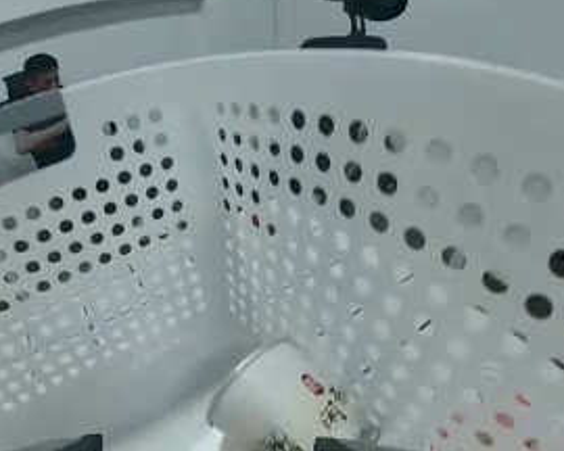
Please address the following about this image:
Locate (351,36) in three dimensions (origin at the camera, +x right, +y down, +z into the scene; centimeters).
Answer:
(24.9, -62.8, 103.7)

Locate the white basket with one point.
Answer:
[51, 291]

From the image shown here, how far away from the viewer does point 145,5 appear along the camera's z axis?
2.047 meters

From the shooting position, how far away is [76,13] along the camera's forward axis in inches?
68.73

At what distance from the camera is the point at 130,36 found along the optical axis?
6.770ft

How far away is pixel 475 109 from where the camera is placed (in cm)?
9.4

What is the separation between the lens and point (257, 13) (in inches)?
105.25

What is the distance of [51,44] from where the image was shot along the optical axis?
170.5cm

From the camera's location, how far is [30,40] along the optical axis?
1598mm

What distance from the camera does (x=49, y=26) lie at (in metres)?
1.652
